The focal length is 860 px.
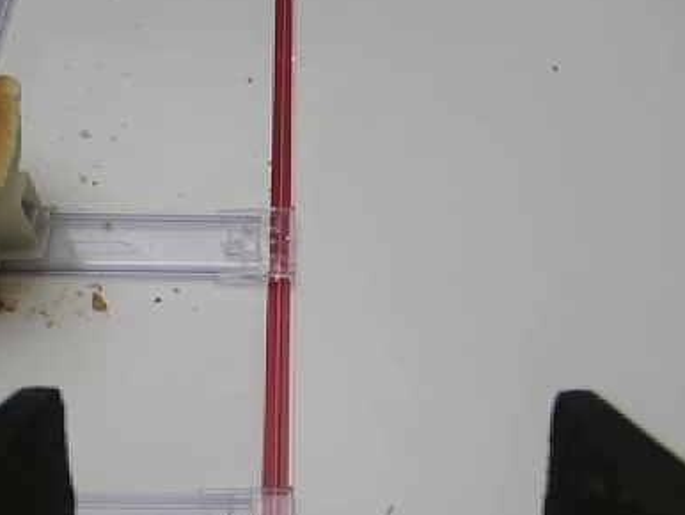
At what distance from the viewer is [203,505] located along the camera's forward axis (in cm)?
33.7

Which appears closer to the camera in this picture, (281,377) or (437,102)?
(281,377)

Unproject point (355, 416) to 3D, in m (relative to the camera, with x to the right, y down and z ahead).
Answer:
(0.005, 0.066, 0.362)

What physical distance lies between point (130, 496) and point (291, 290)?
0.112 metres

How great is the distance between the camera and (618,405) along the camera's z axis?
37.4cm

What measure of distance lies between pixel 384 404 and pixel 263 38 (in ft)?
0.758

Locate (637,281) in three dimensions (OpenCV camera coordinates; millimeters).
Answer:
(137, 11, 410)

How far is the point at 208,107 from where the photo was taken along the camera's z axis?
45.5 centimetres

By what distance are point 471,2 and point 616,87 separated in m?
0.100

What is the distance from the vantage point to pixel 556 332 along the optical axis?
0.391 m

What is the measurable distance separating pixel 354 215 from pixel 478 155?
0.077 meters

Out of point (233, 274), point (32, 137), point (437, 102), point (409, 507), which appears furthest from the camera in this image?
point (437, 102)

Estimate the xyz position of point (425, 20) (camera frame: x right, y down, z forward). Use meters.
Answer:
(0.048, -0.139, 0.504)

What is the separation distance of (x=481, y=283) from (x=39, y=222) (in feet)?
0.668

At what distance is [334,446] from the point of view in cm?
35.4

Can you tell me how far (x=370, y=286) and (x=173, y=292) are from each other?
9.0cm

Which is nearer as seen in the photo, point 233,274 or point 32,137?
point 233,274

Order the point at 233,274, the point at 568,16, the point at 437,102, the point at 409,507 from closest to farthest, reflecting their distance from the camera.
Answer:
the point at 409,507 < the point at 233,274 < the point at 437,102 < the point at 568,16

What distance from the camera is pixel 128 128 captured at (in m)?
0.443

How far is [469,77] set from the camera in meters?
0.479

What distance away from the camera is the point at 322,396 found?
0.366 metres

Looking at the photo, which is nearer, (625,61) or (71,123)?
(71,123)

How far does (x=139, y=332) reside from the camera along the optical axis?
0.377 metres
